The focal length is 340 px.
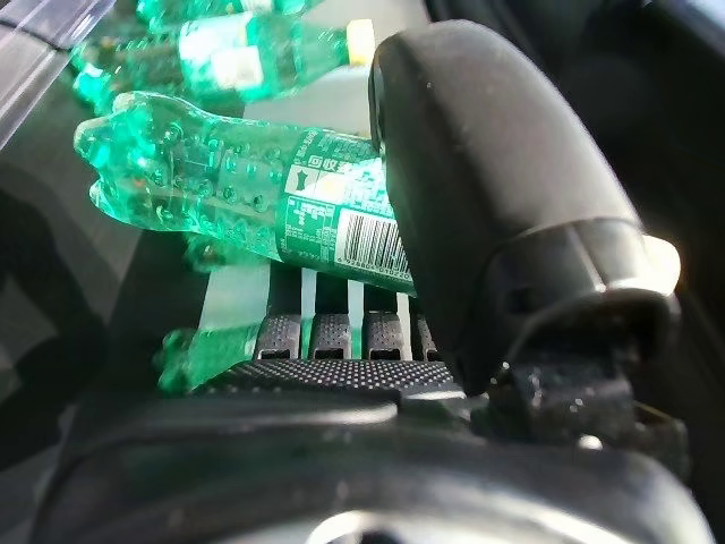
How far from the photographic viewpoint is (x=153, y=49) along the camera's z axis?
9.70 inches

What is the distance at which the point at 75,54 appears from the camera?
0.249 m

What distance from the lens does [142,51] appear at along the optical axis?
0.810 ft

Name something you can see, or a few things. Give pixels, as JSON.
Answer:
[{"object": "bottle", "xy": [262, 197]}]
